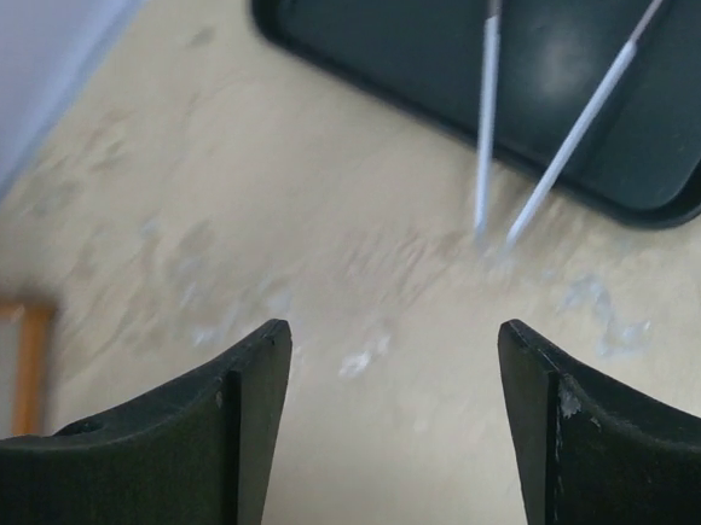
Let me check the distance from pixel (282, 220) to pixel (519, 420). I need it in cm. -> 29.8
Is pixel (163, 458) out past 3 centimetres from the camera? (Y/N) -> Y
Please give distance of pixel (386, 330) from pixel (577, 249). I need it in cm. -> 13.7
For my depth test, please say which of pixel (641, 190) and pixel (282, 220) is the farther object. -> pixel (282, 220)
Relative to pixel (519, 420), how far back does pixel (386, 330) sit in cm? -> 24.0
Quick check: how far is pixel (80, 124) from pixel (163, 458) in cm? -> 48.1
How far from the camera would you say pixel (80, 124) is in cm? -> 48.0
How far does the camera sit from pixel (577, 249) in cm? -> 31.6
